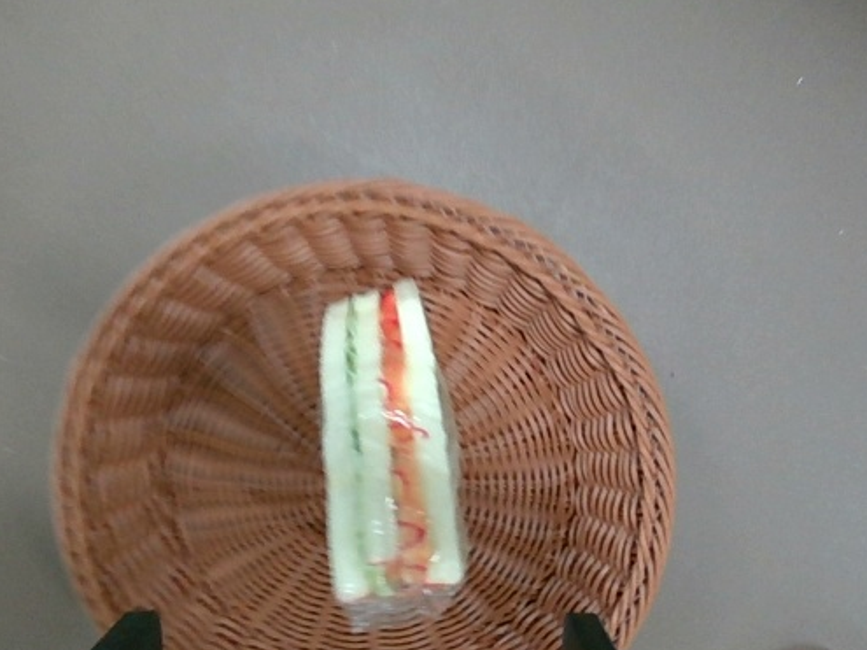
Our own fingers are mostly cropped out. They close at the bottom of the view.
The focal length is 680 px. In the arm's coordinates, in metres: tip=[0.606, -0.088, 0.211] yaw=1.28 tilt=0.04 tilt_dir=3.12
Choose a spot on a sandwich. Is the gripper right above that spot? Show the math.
Sandwich: pixel (386, 449)
Going straight down, the gripper lands at: (386, 515)
Gap right in the picture ~ -0.001 m
Gap up in the picture ~ 0.021 m
Picture right, in the arm's axes = (cos(yaw), sin(yaw)) = (cos(1.28), sin(1.28)) = (0.287, 0.958)
Picture up, in the arm's axes = (-sin(yaw), cos(yaw)) = (-0.958, 0.287)
Move = gap right * picture right + gap up * picture up = -0.001 * (0.287, 0.958) + 0.021 * (-0.958, 0.287) = (-0.020, 0.005) m
Goal = tip + move = (0.606, -0.088) + (-0.020, 0.005) = (0.586, -0.083) m
Length of the move = sqrt((-0.020)**2 + 0.005**2) = 0.021 m
Lined up (within 0.02 m)? 0.021 >= 0.02, so no
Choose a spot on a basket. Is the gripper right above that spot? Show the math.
Basket: pixel (205, 503)
Going straight down, the gripper lands at: (386, 515)
Gap right in the picture ~ -0.103 m
Gap up in the picture ~ -0.026 m
Picture right, in the arm's axes = (cos(yaw), sin(yaw)) = (cos(1.28), sin(1.28)) = (0.287, 0.958)
Picture up, in the arm's axes = (-sin(yaw), cos(yaw)) = (-0.958, 0.287)
Move = gap right * picture right + gap up * picture up = -0.103 * (0.287, 0.958) + (-0.026) * (-0.958, 0.287) = (-0.005, -0.106) m
Goal = tip + move = (0.606, -0.088) + (-0.005, -0.106) = (0.601, -0.194) m
Length of the move = sqrt((-0.005)**2 + (-0.106)**2) = 0.106 m
Lined up (within 0.02 m)? 0.106 >= 0.02, so no
